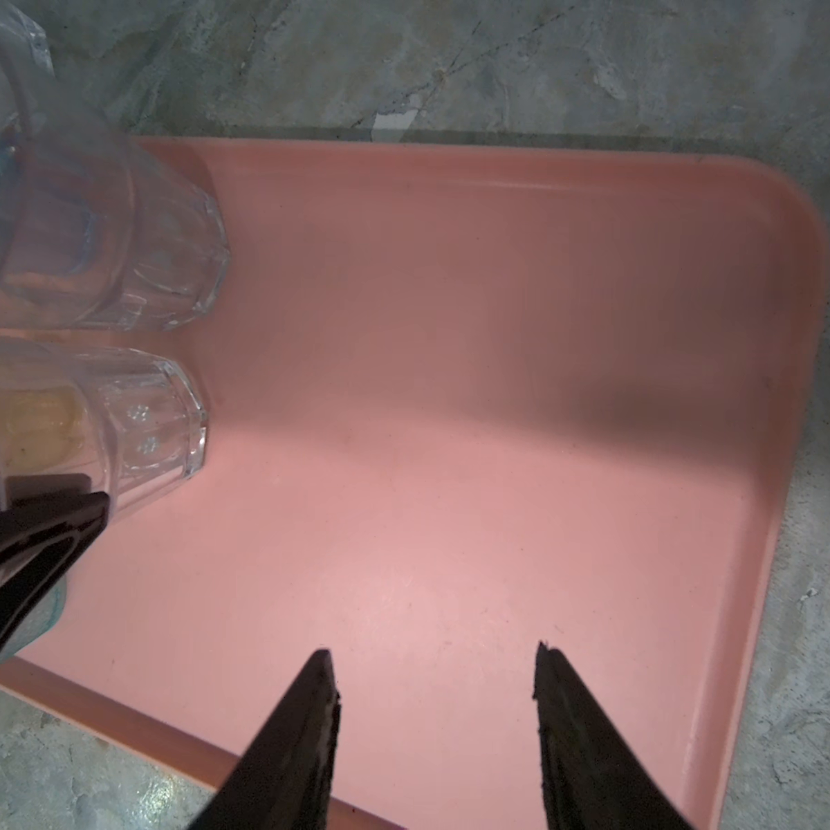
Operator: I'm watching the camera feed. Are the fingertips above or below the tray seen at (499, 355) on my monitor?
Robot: The fingertips appear below the tray seen at (499, 355) in the camera image.
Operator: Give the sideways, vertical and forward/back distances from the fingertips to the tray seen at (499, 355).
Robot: Approximately 0.029 m to the right, 0.024 m up and 0.111 m forward.
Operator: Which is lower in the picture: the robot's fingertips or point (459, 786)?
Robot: Point (459, 786) is lower in the picture.
